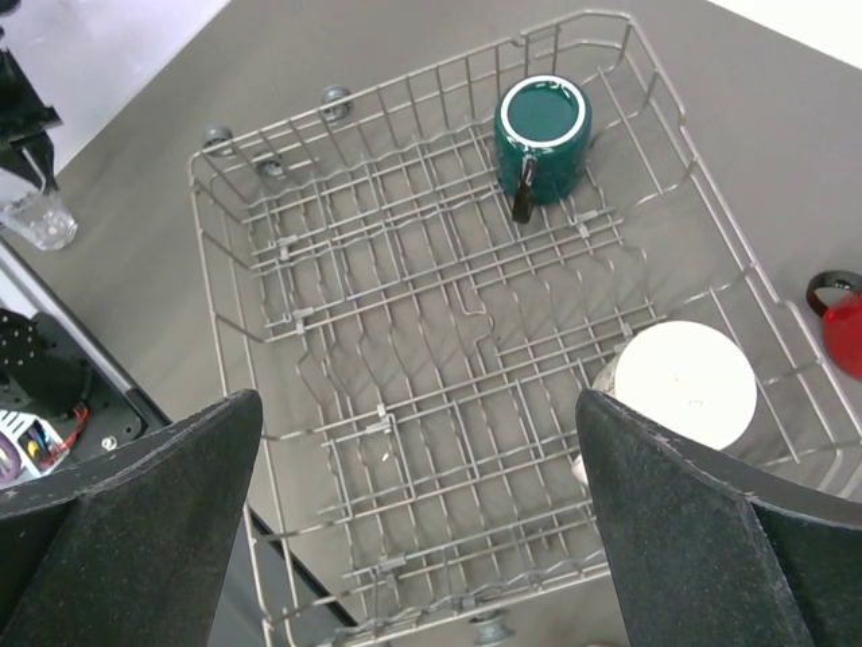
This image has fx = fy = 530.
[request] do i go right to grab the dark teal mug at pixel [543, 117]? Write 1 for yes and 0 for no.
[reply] 1
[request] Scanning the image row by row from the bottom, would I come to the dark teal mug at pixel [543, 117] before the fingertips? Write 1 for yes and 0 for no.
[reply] 0.
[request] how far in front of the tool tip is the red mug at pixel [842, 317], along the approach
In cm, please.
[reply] Roughly 18.9cm ahead of the tips.
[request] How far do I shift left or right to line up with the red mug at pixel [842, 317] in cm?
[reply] 32.8cm right, more or less.
